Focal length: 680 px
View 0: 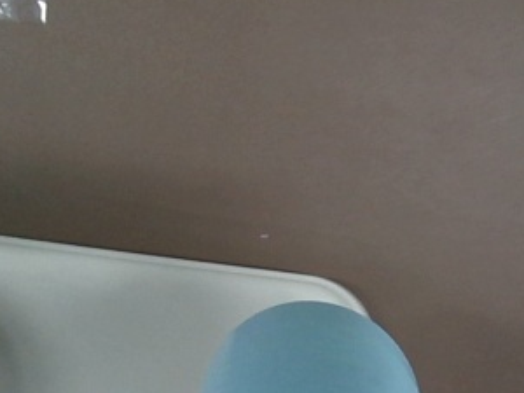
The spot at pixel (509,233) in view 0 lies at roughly 313mm from the camera.
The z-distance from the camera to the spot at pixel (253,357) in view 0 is 168mm.
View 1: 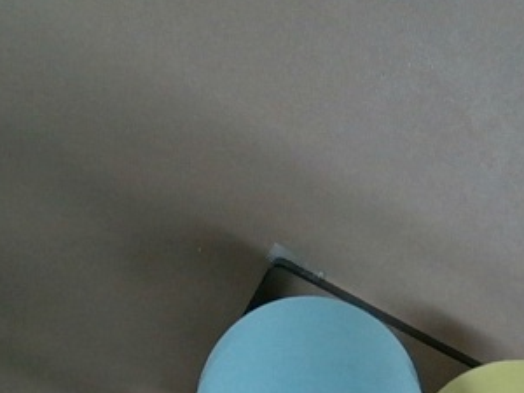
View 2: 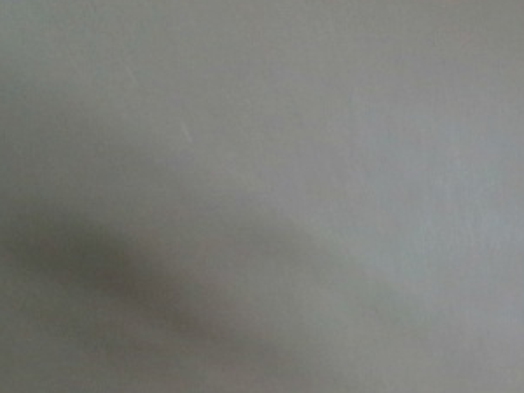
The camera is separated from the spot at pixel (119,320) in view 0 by 320mm.
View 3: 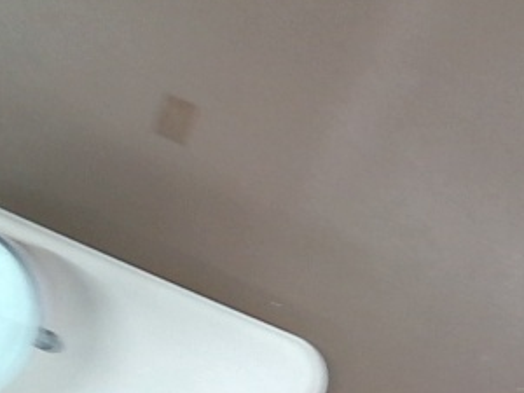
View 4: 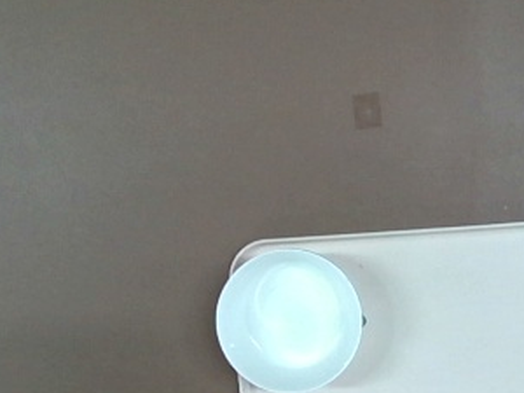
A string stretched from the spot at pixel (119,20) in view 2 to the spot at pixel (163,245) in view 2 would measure 115mm.
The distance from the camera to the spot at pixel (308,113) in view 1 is 306mm.
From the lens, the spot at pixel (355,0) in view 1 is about 300mm away.
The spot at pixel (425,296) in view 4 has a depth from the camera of 584mm.
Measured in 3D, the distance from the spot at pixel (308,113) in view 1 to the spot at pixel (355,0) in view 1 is 52mm.
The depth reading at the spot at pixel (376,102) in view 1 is 303mm.
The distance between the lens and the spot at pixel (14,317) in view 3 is 476mm.
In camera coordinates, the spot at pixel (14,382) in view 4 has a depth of 627mm.
